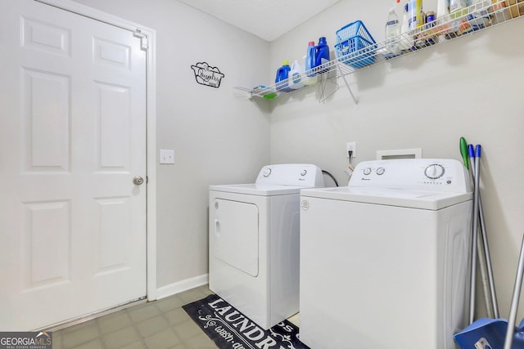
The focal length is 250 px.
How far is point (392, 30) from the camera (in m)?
1.486
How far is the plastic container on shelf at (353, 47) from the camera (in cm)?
161.4
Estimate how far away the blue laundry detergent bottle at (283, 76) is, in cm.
220.4
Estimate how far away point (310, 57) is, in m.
1.925
